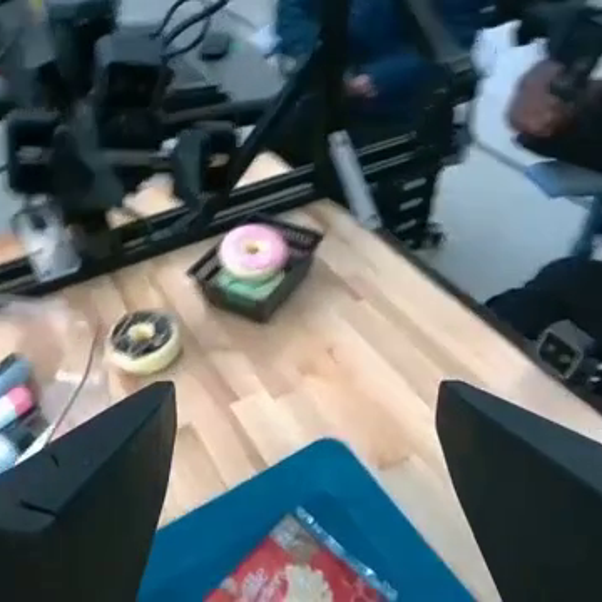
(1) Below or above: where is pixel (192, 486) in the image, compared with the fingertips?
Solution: below
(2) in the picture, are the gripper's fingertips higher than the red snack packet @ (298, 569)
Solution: yes
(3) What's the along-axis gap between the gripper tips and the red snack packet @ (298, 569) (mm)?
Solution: 233 mm
